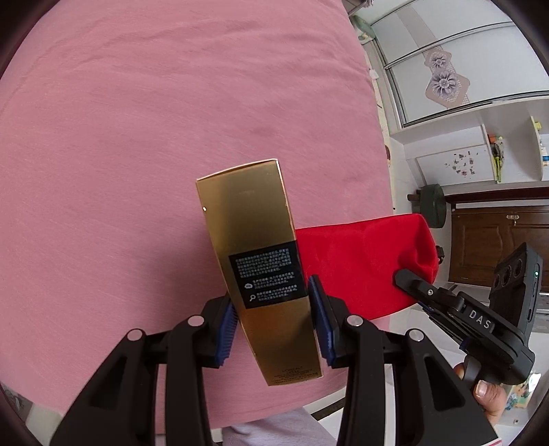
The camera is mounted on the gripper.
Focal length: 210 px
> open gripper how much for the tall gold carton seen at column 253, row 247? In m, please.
I'd say 0.03 meters.
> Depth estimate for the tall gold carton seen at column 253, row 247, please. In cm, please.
About 9 centimeters from the camera.
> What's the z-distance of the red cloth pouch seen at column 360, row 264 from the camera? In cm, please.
The camera is 15 centimeters from the red cloth pouch seen at column 360, row 264.
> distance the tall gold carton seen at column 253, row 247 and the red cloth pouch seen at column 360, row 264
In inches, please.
Best guess: 4 inches.
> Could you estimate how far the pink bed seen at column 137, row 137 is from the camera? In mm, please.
Depth: 182 millimeters.
